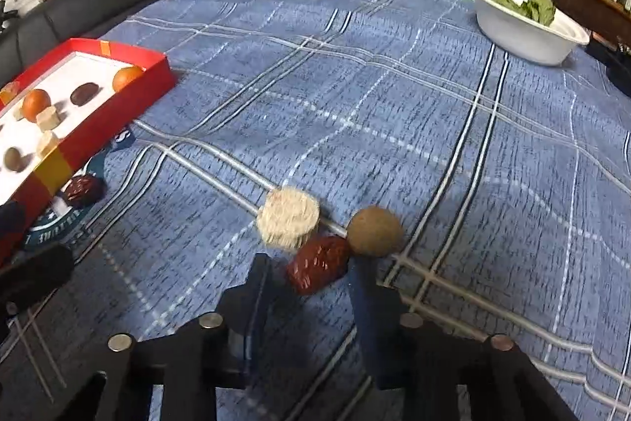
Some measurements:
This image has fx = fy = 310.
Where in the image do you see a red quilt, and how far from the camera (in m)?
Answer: Not in the image.
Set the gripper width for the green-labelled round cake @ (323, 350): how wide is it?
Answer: Not in frame.
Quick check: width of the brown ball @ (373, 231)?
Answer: About 0.025 meters.
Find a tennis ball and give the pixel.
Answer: No tennis ball visible.
